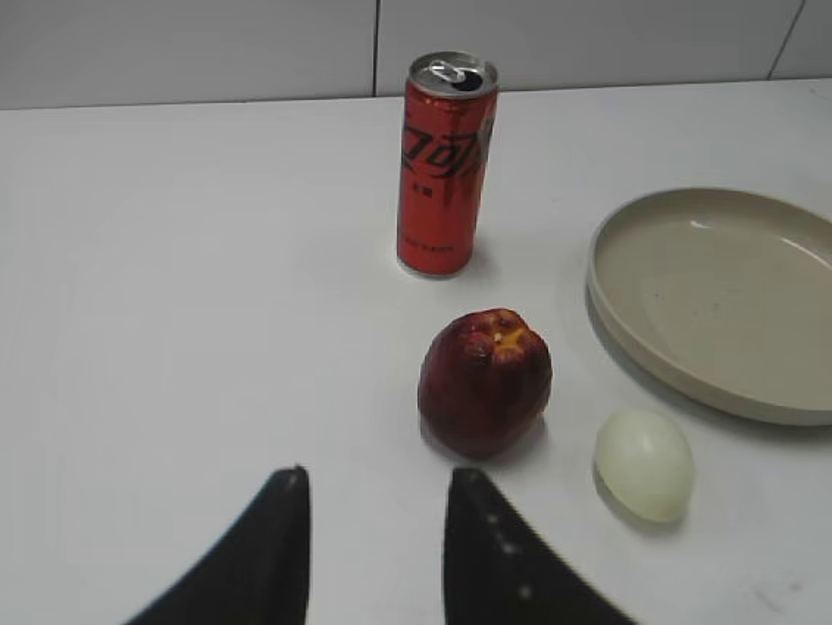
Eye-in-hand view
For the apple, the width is 74 mm.
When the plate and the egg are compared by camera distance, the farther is the plate.
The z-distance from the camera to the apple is 336 mm.
